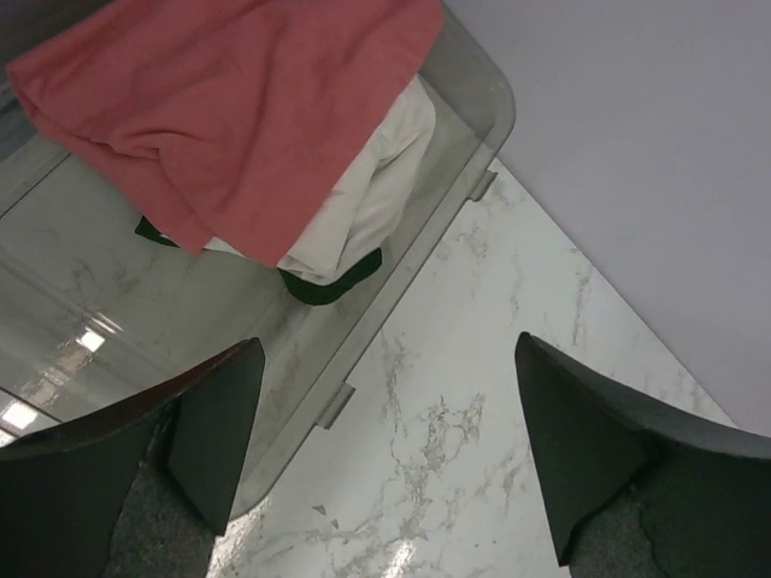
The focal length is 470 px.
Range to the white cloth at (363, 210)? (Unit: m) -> 0.386 metres
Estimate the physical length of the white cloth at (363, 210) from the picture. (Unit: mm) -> 186 millimetres
